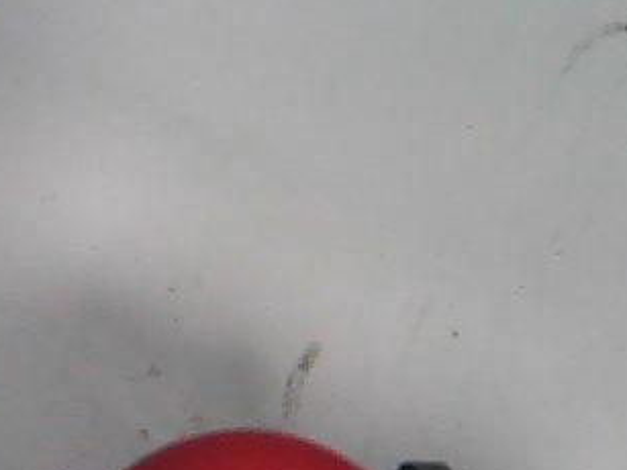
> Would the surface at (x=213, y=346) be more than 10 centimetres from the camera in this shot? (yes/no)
Yes.
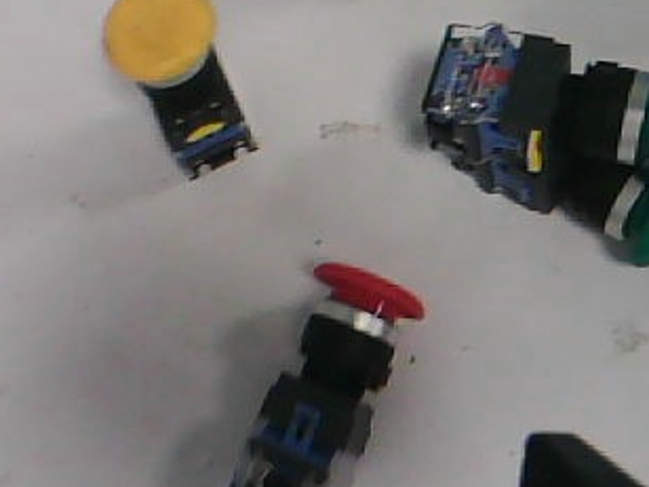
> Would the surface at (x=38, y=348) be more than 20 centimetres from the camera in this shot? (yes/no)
Yes.
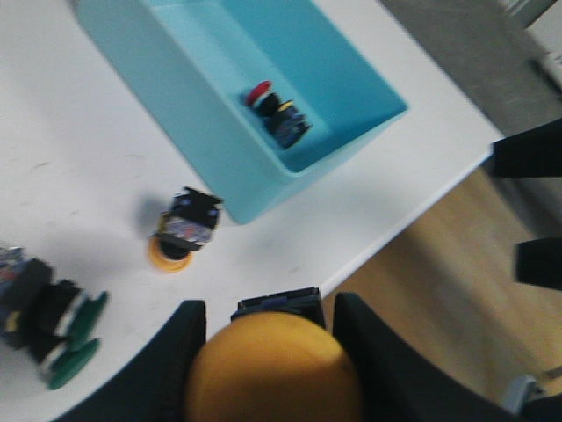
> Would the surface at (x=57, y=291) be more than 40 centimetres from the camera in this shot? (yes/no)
No.
